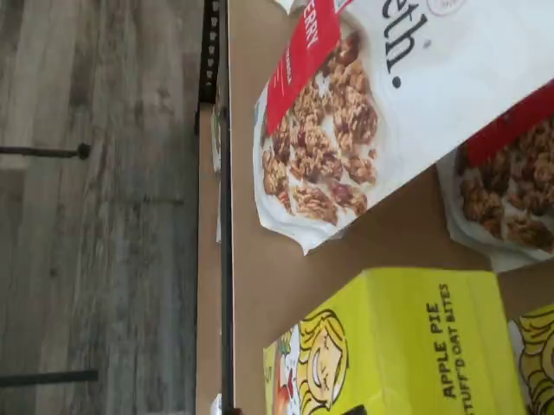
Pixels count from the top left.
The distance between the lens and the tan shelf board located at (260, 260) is 0.324 meters.
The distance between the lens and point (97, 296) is 1.002 meters.
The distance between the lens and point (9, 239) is 1.019 meters.
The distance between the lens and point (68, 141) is 1.130 meters.
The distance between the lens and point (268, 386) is 0.278 meters.
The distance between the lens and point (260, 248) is 0.328 meters.
